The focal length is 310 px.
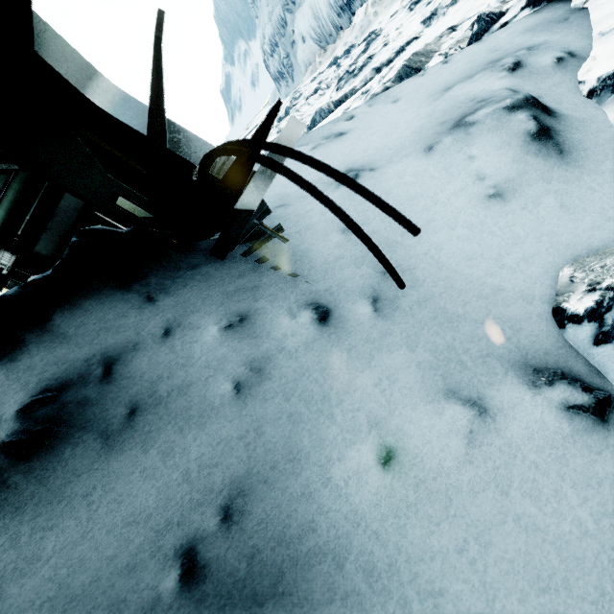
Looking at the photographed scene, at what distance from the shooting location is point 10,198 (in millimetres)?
4035

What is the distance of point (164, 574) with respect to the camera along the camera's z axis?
0.79m

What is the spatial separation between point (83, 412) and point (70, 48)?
121 cm

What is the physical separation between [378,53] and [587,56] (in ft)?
19.2

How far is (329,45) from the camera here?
15.2 metres

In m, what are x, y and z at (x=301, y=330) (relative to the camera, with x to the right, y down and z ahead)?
(-0.02, 0.09, 1.21)

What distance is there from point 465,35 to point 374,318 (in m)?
4.22

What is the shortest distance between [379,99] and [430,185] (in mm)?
1403

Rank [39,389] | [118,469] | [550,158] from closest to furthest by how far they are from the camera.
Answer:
[118,469]
[39,389]
[550,158]

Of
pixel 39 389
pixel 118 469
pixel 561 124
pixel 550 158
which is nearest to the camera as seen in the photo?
pixel 118 469

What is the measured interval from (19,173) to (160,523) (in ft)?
16.8

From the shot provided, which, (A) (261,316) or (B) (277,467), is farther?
(A) (261,316)

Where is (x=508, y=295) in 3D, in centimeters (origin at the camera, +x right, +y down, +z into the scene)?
(77, -5, 117)

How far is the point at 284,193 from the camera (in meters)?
2.04

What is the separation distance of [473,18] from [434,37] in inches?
19.9

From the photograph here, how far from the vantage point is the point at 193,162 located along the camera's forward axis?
1.13 meters

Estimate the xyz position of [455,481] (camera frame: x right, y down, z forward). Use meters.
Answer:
(0.41, 0.48, 0.85)

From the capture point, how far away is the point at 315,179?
2.02 meters

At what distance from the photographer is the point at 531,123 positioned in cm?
150

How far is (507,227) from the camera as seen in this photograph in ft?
4.39

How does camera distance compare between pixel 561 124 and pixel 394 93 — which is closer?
pixel 561 124

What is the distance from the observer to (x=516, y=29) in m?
2.39

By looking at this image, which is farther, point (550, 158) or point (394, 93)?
point (394, 93)
